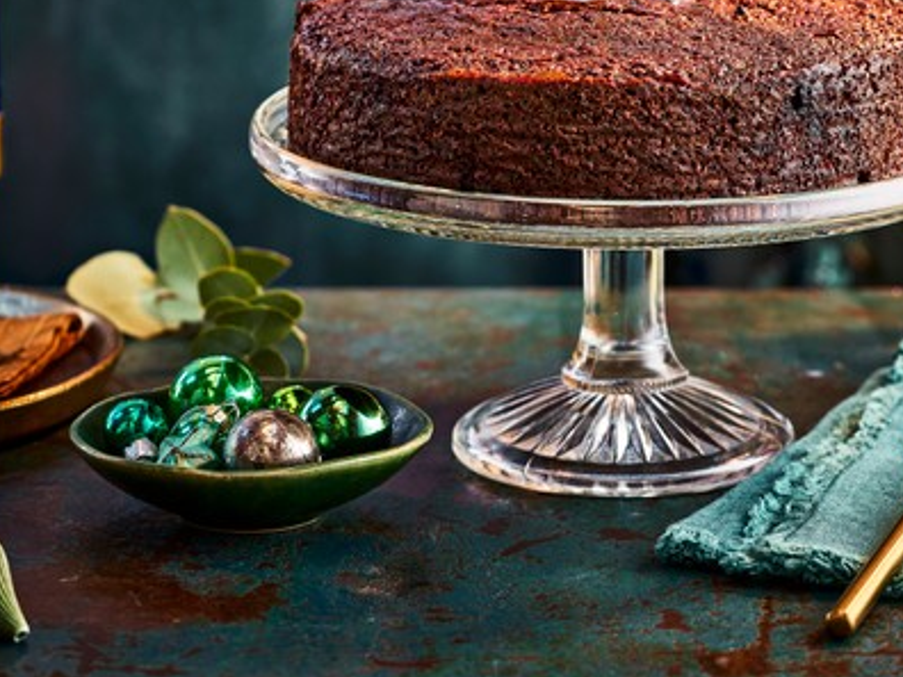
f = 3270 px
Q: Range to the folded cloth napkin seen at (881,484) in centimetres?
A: Roughly 114.0 centimetres
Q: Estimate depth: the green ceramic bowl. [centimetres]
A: Roughly 107.8 centimetres
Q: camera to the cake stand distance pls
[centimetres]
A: Roughly 123.2 centimetres
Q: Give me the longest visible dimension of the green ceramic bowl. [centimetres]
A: Roughly 11.1 centimetres
